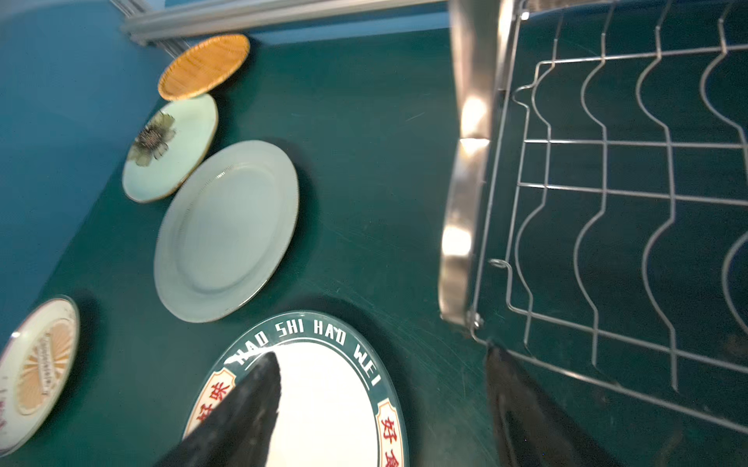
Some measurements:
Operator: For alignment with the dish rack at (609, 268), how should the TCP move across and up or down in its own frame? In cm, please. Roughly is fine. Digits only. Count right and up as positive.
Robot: (18, -4)
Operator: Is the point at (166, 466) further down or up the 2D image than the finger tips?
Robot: Down
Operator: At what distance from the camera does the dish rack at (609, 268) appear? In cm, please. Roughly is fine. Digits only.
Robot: 20
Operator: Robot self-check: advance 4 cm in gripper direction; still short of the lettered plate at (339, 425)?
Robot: Yes
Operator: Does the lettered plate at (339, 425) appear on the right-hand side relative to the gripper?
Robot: No
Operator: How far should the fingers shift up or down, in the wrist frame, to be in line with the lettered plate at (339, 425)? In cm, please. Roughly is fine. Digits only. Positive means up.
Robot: -15
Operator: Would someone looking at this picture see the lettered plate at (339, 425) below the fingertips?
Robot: Yes
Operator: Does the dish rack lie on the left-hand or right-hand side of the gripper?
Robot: right
